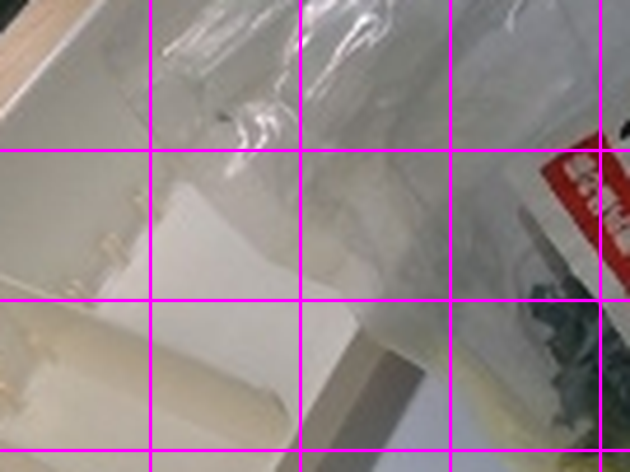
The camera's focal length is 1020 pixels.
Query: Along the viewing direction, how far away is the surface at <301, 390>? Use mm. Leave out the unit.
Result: 370
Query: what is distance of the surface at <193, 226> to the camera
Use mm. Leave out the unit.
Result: 427
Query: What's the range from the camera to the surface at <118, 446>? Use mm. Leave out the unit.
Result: 367
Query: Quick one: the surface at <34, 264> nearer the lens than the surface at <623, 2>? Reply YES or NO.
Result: NO
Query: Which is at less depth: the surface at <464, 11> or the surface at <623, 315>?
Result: surface at <464, 11>
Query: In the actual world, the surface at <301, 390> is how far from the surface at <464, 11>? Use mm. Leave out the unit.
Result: 214
